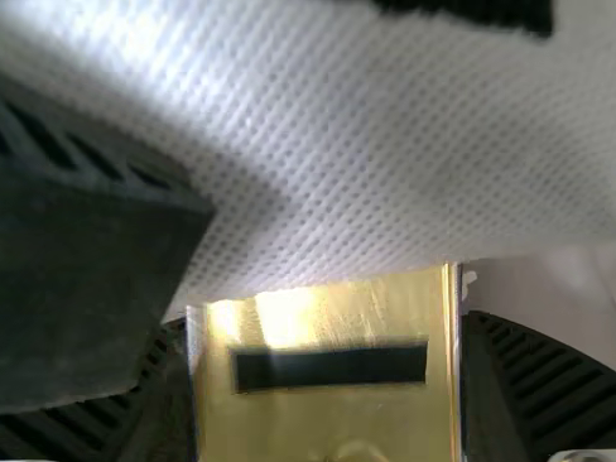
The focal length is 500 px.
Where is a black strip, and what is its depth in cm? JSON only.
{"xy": [260, 370], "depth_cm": 9.5}
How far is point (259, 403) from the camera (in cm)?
9.5
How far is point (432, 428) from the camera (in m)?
0.10
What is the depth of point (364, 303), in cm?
9.5
